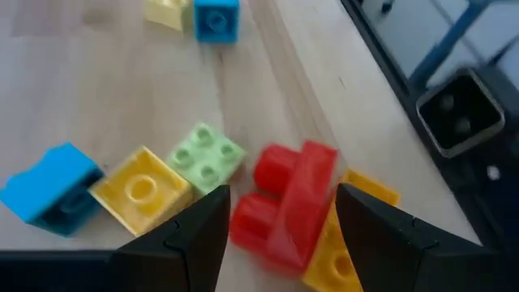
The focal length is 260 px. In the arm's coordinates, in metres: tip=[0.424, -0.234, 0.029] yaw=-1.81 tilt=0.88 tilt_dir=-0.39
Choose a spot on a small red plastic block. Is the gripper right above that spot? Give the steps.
Small red plastic block: at (278, 157)
Spot straight below the gripper: (278, 204)
Offset right in the image ≈ 0.002 m
Offset up in the image ≈ 0.026 m
Image right, in the arm's axes = (cos(yaw), sin(yaw)) = (cos(-1.81), sin(-1.81)) = (-0.237, -0.972)
Image up, in the arm's axes = (-sin(yaw), cos(yaw)) = (0.972, -0.237)
Move = offset right × image right + offset up × image up = 0.002 × (-0.237, -0.972) + 0.026 × (0.972, -0.237) = (0.025, -0.008) m
New position = tip + move = (0.424, -0.234) + (0.025, -0.008) = (0.449, -0.242) m
Distance to move = √(0.025² + (-0.008)²) = 0.026 m
Lined up (within 0.02 m)? 0.026 ≥ 0.02, so no
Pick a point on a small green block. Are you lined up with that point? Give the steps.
Small green block: at (206, 158)
Spot straight below the gripper: (278, 204)
Offset right in the image ≈ -0.035 m
Offset up in the image ≈ 0.025 m
Image right, in the arm's axes = (cos(yaw), sin(yaw)) = (cos(-1.81), sin(-1.81)) = (-0.237, -0.972)
Image up, in the arm's axes = (-sin(yaw), cos(yaw)) = (0.972, -0.237)
Move = offset right × image right + offset up × image up = -0.035 × (-0.237, -0.972) + 0.025 × (0.972, -0.237) = (0.033, 0.028) m
New position = tip + move = (0.424, -0.234) + (0.033, 0.028) = (0.457, -0.206) m
Distance to move = √(0.033² + 0.028²) = 0.043 m
Lined up (within 0.02 m)? 0.043 ≥ 0.02, so no
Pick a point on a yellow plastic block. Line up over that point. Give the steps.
Yellow plastic block: at (143, 194)
Spot straight below the gripper: (278, 204)
Offset right in the image ≈ -0.062 m
Offset up in the image ≈ 0.004 m
Image right, in the arm's axes = (cos(yaw), sin(yaw)) = (cos(-1.81), sin(-1.81)) = (-0.237, -0.972)
Image up, in the arm's axes = (-sin(yaw), cos(yaw)) = (0.972, -0.237)
Move = offset right × image right + offset up × image up = -0.062 × (-0.237, -0.972) + 0.004 × (0.972, -0.237) = (0.019, 0.059) m
New position = tip + move = (0.424, -0.234) + (0.019, 0.059) = (0.443, -0.175) m
Distance to move = √(0.019² + 0.059²) = 0.062 m
Lined up before the move (within 0.02 m)? 0.062 ≥ 0.02, so no
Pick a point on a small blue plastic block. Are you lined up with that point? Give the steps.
Small blue plastic block: at (44, 194)
Spot straight below the gripper: (278, 204)
Offset right in the image ≈ -0.096 m
Offset up in the image ≈ -0.002 m
Image right, in the arm's axes = (cos(yaw), sin(yaw)) = (cos(-1.81), sin(-1.81)) = (-0.237, -0.972)
Image up, in the arm's axes = (-sin(yaw), cos(yaw)) = (0.972, -0.237)
Move = offset right × image right + offset up × image up = -0.096 × (-0.237, -0.972) + (-0.002) × (0.972, -0.237) = (0.021, 0.094) m
New position = tip + move = (0.424, -0.234) + (0.021, 0.094) = (0.445, -0.140) m
Distance to move = √(0.021² + 0.094²) = 0.096 m
Lined up (within 0.02 m)? 0.096 ≥ 0.02, so no
